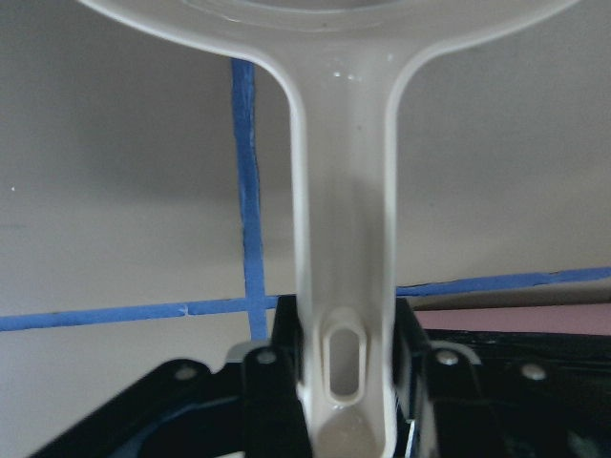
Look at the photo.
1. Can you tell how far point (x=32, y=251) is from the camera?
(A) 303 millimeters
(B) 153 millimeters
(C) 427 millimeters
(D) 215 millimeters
D
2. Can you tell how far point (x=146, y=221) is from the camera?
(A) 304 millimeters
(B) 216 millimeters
B
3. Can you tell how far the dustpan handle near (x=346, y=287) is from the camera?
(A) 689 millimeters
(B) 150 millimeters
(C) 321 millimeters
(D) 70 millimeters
B
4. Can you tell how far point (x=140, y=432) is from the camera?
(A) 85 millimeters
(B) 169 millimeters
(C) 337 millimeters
A
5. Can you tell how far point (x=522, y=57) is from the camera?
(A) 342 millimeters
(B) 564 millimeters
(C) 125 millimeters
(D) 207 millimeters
D
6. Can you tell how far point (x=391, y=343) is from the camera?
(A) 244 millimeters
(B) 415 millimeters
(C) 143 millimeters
C
